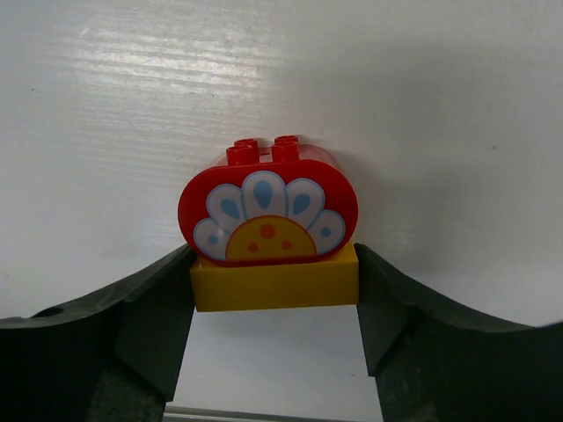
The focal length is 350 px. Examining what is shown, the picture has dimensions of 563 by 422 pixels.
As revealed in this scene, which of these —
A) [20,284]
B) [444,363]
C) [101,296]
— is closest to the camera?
[444,363]

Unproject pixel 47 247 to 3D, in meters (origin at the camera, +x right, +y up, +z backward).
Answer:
(-0.115, -0.019, -0.162)

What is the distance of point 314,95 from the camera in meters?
0.137

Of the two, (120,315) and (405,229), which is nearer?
(120,315)

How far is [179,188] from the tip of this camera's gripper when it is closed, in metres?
0.051

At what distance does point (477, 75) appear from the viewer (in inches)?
5.24

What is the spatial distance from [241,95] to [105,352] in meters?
0.101

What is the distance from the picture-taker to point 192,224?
121 mm

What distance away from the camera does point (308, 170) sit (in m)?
0.114

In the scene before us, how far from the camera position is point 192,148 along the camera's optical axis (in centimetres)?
14.5

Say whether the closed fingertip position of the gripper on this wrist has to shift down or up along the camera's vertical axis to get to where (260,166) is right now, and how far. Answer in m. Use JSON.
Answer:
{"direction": "up", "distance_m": 0.033}

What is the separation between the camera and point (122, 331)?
0.083 meters

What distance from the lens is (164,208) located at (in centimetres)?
15.4

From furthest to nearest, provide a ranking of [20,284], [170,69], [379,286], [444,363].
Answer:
1. [20,284]
2. [170,69]
3. [379,286]
4. [444,363]

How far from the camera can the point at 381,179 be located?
5.81 inches

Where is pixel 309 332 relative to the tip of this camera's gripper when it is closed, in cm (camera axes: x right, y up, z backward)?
(1.6, -4.4, -2.5)

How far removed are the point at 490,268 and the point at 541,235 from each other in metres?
0.026

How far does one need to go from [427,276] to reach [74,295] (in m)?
0.173

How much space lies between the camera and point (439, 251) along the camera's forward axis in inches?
6.19

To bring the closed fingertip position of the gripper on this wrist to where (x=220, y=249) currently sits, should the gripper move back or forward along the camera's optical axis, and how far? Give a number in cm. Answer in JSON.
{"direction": "back", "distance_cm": 2.6}

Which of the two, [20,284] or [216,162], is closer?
[216,162]

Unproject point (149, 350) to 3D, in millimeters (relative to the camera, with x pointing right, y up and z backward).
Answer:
(-41, -41, -100)

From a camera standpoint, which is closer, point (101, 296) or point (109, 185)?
point (101, 296)

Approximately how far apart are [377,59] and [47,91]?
0.437 ft

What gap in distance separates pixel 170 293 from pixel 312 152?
0.070 m

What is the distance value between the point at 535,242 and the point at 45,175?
221mm

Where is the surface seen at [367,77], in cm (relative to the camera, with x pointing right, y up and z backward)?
(3.0, 5.1, -13.5)
